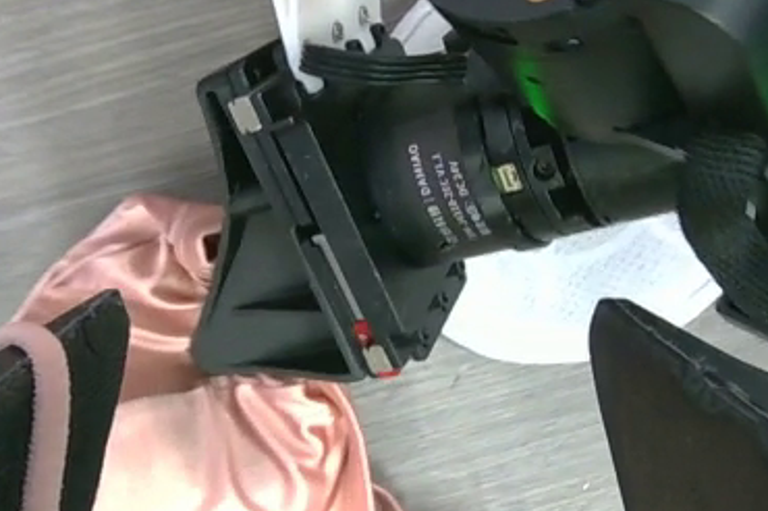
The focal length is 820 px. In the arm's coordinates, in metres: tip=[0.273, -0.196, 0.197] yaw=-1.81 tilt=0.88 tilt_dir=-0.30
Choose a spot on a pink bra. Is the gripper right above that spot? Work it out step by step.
Pink bra: at (233, 487)
Going straight down, the gripper lands at: (351, 278)
Error right in the image ≈ -0.037 m
Error up in the image ≈ -0.076 m
Image right, in the arm's axes = (cos(yaw), sin(yaw)) = (cos(-1.81), sin(-1.81)) = (-0.237, -0.972)
Image up, in the arm's axes = (-sin(yaw), cos(yaw)) = (0.972, -0.237)
Move = error right · image right + error up · image up = -0.037 · (-0.237, -0.972) + (-0.076) · (0.972, -0.237) = (-0.065, 0.054) m
Target = tip + move = (0.273, -0.196) + (-0.065, 0.054) = (0.208, -0.142) m
Length of the move = √((-0.065)² + 0.054²) = 0.085 m
Lined up (within 0.02 m)? 0.085 ≥ 0.02, so no
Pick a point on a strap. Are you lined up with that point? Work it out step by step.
Strap: at (723, 185)
Going straight down, the gripper lands at: (351, 278)
Error right in the image ≈ 0.066 m
Error up in the image ≈ 0.022 m
Image right, in the arm's axes = (cos(yaw), sin(yaw)) = (cos(-1.81), sin(-1.81)) = (-0.237, -0.972)
Image up, in the arm's axes = (-sin(yaw), cos(yaw)) = (0.972, -0.237)
Move = error right · image right + error up · image up = 0.066 · (-0.237, -0.972) + 0.022 · (0.972, -0.237) = (0.006, -0.069) m
Target = tip + move = (0.273, -0.196) + (0.006, -0.069) = (0.279, -0.265) m
Length of the move = √(0.006² + (-0.069)²) = 0.069 m
Lined up (within 0.02 m)? 0.069 ≥ 0.02, so no
